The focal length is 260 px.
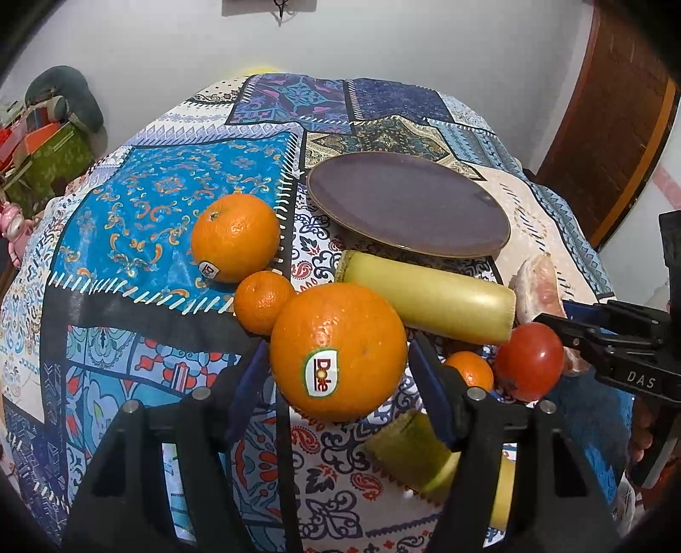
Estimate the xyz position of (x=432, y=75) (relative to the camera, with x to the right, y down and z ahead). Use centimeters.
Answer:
(47.9, -105.7, 103.0)

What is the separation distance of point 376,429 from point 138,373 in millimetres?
135

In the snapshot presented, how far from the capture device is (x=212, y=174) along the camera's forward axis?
0.23 m

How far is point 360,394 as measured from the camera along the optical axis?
0.09 m

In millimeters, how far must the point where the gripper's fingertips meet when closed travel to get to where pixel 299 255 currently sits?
74

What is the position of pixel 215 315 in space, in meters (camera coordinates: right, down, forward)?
(-0.079, 0.026, 0.150)

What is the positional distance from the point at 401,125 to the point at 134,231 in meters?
0.39

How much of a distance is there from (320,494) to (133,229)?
226 mm

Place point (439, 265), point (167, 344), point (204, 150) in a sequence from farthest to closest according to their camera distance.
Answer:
point (204, 150), point (439, 265), point (167, 344)

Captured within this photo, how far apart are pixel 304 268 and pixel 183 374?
4.07 inches

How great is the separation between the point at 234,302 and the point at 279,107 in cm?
34.5

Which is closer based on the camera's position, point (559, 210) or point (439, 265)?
point (439, 265)

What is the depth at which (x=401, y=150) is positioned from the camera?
1.087 feet

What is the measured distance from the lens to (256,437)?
10.6 centimetres

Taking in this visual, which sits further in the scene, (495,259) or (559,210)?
(559,210)

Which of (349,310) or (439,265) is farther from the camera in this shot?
(439,265)

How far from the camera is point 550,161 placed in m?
1.45

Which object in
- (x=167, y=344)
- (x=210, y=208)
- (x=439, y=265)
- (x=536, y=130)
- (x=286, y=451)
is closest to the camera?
(x=286, y=451)

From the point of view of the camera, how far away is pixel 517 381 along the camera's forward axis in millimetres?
121

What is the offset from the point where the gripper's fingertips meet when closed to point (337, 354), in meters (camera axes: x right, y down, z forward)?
(-0.001, -0.005, -0.035)

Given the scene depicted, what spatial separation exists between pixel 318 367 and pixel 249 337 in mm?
67

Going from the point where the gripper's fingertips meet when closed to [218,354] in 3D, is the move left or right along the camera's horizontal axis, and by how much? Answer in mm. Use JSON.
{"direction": "left", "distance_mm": 70}

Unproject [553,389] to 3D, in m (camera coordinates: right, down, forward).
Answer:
(0.151, 0.083, 0.128)

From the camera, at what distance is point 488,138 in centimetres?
41.7

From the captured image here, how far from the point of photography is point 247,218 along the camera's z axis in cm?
15.1

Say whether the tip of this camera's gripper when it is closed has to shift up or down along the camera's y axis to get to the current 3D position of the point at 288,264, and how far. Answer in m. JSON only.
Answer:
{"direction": "up", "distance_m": 0.041}

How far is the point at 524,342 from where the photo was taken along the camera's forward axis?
0.401 feet
